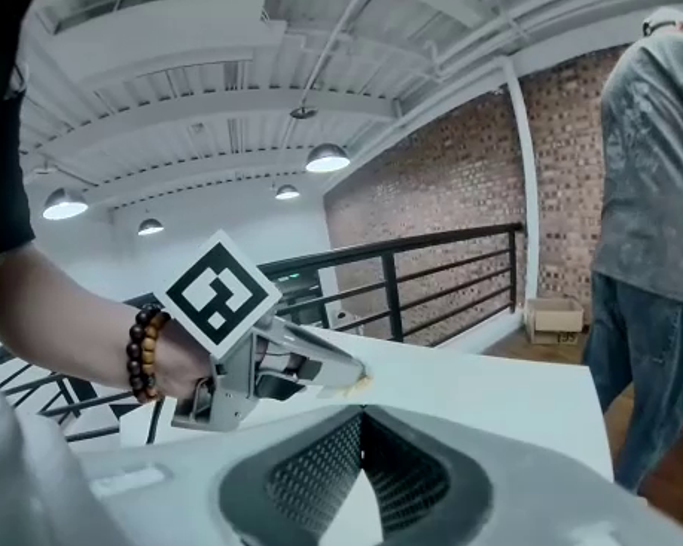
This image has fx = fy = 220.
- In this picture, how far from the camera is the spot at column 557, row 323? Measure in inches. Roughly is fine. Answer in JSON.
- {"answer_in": 50}
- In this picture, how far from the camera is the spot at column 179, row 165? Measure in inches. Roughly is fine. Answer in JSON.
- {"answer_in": 139}
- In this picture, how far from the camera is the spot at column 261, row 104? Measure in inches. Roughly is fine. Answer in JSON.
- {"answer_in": 90}
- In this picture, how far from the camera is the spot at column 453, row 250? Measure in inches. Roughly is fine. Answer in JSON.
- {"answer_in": 105}
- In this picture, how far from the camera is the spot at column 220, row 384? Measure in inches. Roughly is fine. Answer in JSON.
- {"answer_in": 6}
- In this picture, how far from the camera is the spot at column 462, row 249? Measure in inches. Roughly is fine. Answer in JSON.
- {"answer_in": 100}
